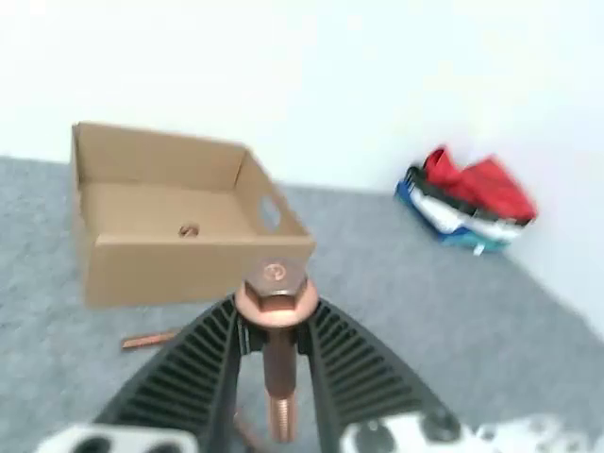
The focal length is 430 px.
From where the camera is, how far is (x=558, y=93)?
66.1cm

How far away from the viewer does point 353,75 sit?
584mm

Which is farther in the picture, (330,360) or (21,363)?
(21,363)

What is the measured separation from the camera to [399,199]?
753mm

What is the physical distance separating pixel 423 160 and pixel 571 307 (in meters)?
0.324

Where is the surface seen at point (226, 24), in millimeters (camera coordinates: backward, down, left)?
(-476, -226, 82)

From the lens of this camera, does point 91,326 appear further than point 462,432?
Yes

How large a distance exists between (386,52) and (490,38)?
187 mm

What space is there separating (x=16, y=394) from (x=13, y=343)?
39mm

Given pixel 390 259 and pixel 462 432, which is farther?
pixel 390 259

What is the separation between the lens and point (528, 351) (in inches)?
20.24

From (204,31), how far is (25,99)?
19.5 centimetres

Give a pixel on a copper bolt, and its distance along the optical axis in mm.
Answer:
(275, 362), 123 mm

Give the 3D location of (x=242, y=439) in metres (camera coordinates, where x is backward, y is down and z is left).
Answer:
(-0.288, 0.143, 0.039)

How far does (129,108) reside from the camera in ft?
1.578

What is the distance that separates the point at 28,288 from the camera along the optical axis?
0.322 m

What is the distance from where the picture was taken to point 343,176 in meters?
0.683

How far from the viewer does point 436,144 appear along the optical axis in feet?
2.410
